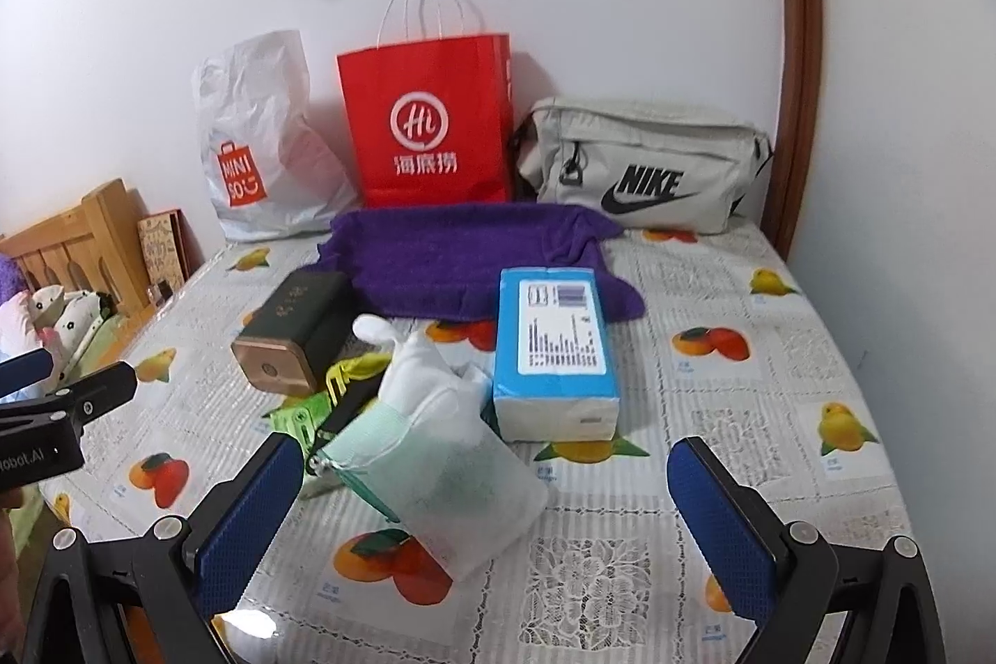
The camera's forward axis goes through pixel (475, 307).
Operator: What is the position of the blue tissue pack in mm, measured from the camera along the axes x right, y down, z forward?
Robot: [48, 51, 291]
